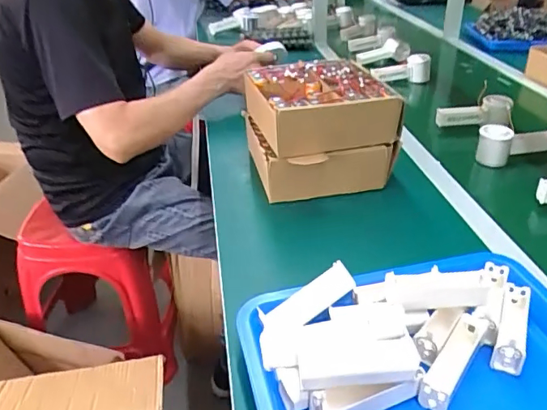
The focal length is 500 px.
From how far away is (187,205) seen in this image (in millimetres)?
1139

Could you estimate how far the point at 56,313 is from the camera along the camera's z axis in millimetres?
1658

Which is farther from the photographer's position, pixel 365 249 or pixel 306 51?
pixel 306 51

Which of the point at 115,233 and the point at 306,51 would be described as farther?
the point at 306,51

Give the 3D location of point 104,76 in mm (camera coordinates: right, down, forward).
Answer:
(-314, -240, 967)

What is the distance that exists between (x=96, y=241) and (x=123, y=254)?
75 millimetres

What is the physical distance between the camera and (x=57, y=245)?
123.1 centimetres

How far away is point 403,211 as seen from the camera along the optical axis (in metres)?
0.803

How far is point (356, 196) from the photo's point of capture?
78.0 cm

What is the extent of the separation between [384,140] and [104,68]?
539 mm

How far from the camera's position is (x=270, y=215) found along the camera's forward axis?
797 millimetres

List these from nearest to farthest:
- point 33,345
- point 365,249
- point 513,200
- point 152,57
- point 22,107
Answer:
point 365,249 → point 513,200 → point 22,107 → point 33,345 → point 152,57

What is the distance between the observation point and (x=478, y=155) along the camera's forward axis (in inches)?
35.35

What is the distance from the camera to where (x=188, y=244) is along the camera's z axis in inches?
45.82

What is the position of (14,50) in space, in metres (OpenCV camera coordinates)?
(-0.486, -0.292, 0.995)

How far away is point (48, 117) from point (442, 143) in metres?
0.828

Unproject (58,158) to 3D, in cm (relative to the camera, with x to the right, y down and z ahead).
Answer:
(-46.1, -10.1, 113.1)

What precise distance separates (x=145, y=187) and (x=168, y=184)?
2.03 inches

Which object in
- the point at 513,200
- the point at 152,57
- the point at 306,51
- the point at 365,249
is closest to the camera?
the point at 365,249

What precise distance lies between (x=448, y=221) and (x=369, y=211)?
0.472 ft

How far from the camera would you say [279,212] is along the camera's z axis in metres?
0.786

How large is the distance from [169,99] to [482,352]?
716 mm

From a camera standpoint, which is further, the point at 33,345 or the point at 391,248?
the point at 33,345
